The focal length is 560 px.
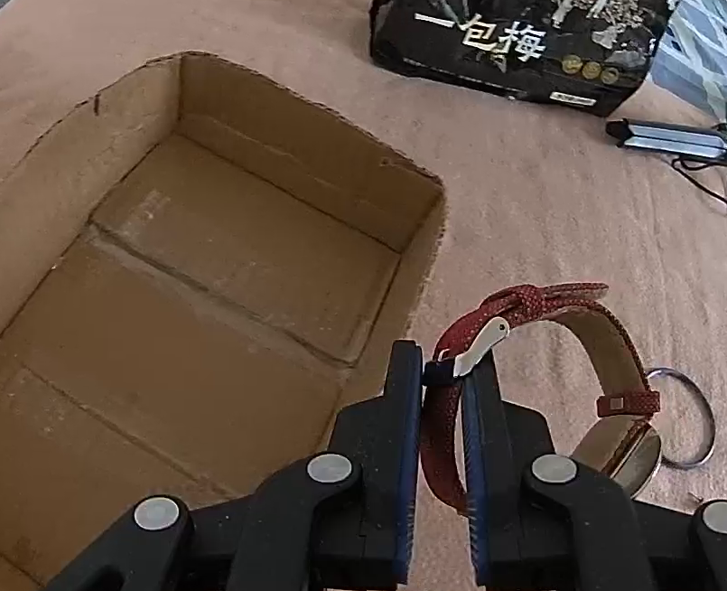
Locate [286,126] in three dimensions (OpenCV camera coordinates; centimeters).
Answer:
(-4.1, -8.6, 27.7)

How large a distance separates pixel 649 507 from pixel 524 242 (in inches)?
11.43

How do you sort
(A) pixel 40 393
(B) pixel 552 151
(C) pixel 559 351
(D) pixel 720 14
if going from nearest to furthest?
(A) pixel 40 393, (C) pixel 559 351, (B) pixel 552 151, (D) pixel 720 14

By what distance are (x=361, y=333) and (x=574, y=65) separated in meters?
0.296

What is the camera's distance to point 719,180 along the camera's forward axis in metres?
0.472

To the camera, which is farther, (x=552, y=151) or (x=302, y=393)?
(x=552, y=151)

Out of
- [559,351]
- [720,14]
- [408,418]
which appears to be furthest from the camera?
[720,14]

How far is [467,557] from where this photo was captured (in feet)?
0.777

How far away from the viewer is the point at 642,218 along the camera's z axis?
39.9cm

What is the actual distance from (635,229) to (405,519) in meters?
0.380

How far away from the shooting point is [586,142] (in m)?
0.429

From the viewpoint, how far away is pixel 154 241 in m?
0.267

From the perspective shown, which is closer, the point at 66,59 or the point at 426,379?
the point at 426,379

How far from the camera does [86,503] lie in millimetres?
200

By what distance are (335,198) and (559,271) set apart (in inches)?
6.01

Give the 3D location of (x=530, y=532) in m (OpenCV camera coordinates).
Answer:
(0.022, 0.034, 0.072)

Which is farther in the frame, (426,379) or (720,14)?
(720,14)

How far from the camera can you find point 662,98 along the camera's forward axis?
1.673 feet

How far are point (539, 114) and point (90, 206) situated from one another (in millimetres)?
353

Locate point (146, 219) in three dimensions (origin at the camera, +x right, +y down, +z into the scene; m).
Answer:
(-0.113, -0.036, 0.271)

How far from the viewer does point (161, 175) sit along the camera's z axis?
28.6 centimetres

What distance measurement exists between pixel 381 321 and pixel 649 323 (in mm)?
199

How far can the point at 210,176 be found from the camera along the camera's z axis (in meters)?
0.296
